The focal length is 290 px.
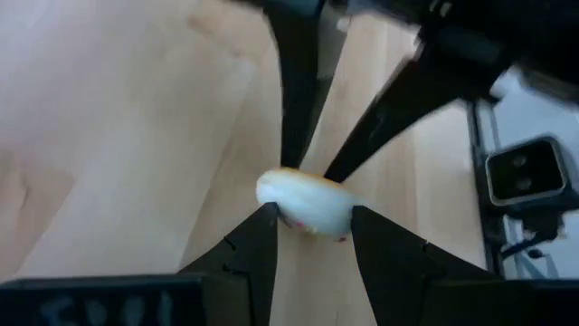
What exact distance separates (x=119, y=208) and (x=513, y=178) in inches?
9.25

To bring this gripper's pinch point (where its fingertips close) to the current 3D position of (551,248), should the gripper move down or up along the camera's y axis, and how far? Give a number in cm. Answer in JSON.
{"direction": "down", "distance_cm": 3.7}

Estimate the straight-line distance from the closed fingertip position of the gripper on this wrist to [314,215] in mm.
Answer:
3

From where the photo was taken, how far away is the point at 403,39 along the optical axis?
0.822ft

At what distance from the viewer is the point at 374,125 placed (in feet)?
0.38

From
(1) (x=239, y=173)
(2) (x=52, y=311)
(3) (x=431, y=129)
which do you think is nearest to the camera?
(2) (x=52, y=311)

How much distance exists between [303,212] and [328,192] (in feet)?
0.04

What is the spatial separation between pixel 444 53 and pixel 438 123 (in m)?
0.15

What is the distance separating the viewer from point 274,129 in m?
0.15

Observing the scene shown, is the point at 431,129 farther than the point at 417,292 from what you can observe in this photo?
Yes

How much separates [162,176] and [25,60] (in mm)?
65

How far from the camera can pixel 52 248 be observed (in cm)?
9.2

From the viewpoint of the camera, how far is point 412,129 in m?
0.21

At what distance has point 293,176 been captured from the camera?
0.12 meters

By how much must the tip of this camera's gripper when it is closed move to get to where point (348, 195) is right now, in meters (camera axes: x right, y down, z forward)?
(0.012, -0.008, 0.007)

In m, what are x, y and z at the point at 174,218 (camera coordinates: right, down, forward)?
(-0.046, 0.020, 0.113)

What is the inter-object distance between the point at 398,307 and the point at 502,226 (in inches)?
7.32

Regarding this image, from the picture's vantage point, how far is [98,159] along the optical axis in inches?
4.23

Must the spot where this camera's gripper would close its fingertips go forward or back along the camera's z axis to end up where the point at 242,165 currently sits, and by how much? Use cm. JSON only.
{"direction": "forward", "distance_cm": 2.6}

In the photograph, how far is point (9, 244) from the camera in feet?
0.29

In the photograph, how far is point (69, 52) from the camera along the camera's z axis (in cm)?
11.6

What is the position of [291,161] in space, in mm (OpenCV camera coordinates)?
(0, -2, 134)

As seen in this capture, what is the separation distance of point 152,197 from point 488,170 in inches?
8.89

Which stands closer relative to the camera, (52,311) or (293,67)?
(52,311)

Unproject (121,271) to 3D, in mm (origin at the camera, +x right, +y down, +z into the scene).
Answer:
(-58, 36, 99)

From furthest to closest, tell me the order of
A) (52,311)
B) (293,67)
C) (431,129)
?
(431,129), (293,67), (52,311)

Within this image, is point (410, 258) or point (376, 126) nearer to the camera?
point (410, 258)
